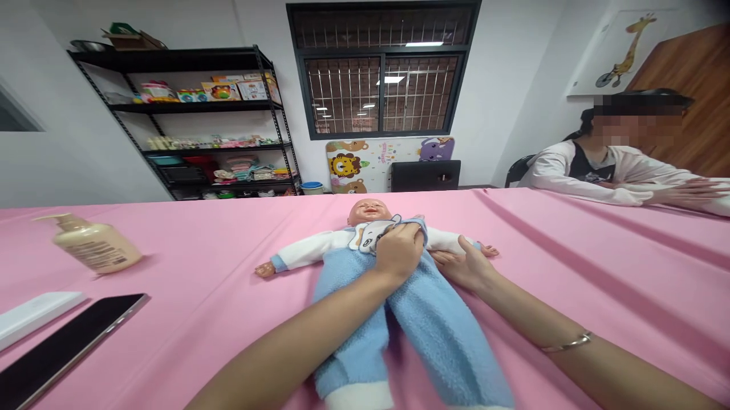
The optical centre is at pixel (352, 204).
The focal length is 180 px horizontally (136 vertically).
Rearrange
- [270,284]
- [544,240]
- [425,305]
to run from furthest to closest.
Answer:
1. [544,240]
2. [270,284]
3. [425,305]

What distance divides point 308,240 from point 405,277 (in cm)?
22.1

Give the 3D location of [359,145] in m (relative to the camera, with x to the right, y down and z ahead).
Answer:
(0.081, -0.915, 2.123)

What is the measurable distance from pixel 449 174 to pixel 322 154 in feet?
5.680

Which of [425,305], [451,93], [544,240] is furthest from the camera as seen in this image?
[451,93]

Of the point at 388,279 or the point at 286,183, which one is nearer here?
the point at 388,279

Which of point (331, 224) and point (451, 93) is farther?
point (451, 93)

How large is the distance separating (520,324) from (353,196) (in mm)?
622

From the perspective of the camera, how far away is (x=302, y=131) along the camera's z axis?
6.797 ft

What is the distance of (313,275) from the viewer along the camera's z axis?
0.358 metres

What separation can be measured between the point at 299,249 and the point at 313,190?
190.2 centimetres

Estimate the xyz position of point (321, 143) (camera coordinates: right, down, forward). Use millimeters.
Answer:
(-364, -944, 2113)

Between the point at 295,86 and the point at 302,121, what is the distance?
410mm

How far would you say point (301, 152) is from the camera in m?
2.197

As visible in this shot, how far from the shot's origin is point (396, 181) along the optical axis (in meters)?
2.393

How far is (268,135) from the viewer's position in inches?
78.89

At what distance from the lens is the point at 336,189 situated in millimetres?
2341

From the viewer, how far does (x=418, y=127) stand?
2312 millimetres

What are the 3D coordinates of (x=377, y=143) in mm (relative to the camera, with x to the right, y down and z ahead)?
(296, -970, 2175)

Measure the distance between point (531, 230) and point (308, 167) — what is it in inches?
86.41

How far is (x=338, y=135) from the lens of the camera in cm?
215.2

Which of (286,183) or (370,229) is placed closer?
(370,229)

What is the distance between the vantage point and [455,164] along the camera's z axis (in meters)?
2.376
